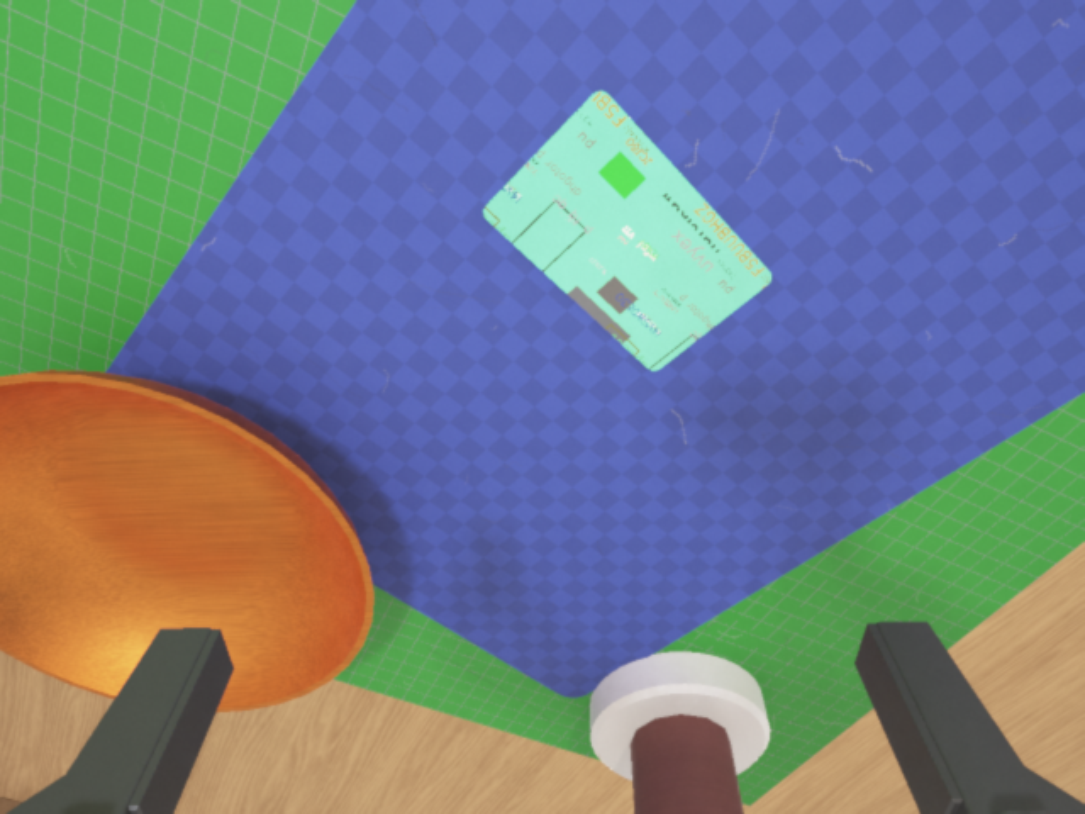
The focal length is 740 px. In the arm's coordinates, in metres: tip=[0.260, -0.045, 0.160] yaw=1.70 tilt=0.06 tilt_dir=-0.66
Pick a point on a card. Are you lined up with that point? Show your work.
Card: at (626, 234)
Where the gripper would land: (559, 275)
Gap right in the picture: about 0.022 m
Gap up in the picture: about 0.014 m
Picture right, in the arm's axes = (cos(yaw), sin(yaw)) = (cos(1.70), sin(1.70)) = (-0.129, 0.992)
Picture up, in the arm's axes = (-sin(yaw), cos(yaw)) = (-0.992, -0.129)
Move = gap right * picture right + gap up * picture up = 0.022 * (-0.129, 0.992) + 0.014 * (-0.992, -0.129) = (-0.017, 0.020) m
Target = tip + move = (0.260, -0.045) + (-0.017, 0.020) = (0.243, -0.025) m
Length of the move = sqrt((-0.017)^2 + 0.020^2) = 0.026 m
Lined up (within 0.02 m)? 0.026 >= 0.02, so no
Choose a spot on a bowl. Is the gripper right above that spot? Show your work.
Bowl: at (168, 538)
Where the gripper would land: (559, 275)
Gap right in the picture: about -0.171 m
Gap up in the picture: about -0.126 m
Picture right, in the arm's axes = (cos(yaw), sin(yaw)) = (cos(1.70), sin(1.70)) = (-0.129, 0.992)
Picture up, in the arm's axes = (-sin(yaw), cos(yaw)) = (-0.992, -0.129)
Move = gap right * picture right + gap up * picture up = -0.171 * (-0.129, 0.992) + (-0.126) * (-0.992, -0.129) = (0.147, -0.153) m
Target = tip + move = (0.260, -0.045) + (0.147, -0.153) = (0.407, -0.198) m
Length of the move = sqrt(0.147^2 + (-0.153)^2) = 0.212 m
Lined up (within 0.02 m)? 0.212 >= 0.02, so no
